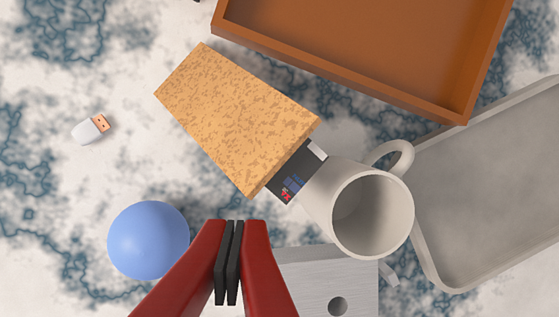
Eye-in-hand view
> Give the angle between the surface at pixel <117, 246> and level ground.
36°.
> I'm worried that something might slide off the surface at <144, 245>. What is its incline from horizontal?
10°.
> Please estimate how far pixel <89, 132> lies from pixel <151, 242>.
114mm.
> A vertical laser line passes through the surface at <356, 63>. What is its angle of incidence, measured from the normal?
0°.
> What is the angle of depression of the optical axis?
78°.
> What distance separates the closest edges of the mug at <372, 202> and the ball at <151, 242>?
107mm.
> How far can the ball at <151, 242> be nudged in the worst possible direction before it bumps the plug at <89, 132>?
66mm.
